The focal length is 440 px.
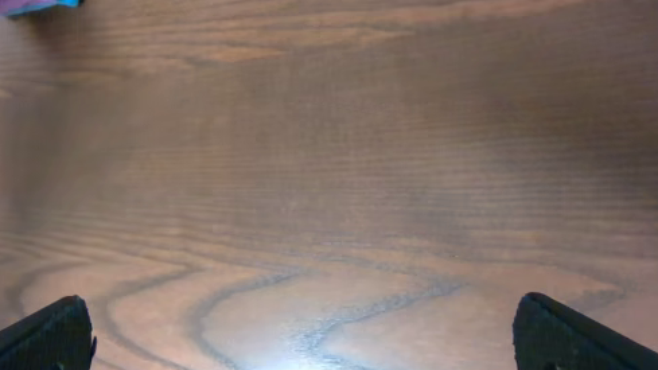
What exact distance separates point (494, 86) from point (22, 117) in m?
0.47

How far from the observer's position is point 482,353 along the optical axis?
0.27 metres

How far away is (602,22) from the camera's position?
0.947 ft

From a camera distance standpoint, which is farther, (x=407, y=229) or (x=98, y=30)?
(x=98, y=30)

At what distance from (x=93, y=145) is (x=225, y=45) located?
0.16 metres

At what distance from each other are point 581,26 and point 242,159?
10.05 inches

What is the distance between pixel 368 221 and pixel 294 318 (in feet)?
0.28

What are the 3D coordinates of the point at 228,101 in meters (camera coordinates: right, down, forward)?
(-0.087, -0.072, 0.368)

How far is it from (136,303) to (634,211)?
0.35 meters

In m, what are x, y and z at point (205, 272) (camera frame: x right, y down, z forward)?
(-0.097, 0.069, 0.338)

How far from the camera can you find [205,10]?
15.80 inches

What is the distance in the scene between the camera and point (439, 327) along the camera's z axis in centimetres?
27.8

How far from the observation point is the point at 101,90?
0.42m

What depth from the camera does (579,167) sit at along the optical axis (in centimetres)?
27.4

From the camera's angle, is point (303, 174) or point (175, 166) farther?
point (175, 166)

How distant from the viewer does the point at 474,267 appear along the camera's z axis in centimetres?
28.0

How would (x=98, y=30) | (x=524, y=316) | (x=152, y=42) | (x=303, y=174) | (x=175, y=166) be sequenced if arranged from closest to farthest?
1. (x=524, y=316)
2. (x=303, y=174)
3. (x=175, y=166)
4. (x=152, y=42)
5. (x=98, y=30)

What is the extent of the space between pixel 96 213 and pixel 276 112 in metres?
0.20

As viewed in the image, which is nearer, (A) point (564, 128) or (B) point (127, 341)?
(A) point (564, 128)

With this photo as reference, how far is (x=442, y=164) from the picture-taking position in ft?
0.98

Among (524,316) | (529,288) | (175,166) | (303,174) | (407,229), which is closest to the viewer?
(524,316)

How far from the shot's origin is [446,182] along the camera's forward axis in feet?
0.97

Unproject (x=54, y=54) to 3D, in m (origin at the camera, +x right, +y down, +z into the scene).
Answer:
(-0.307, -0.146, 0.459)
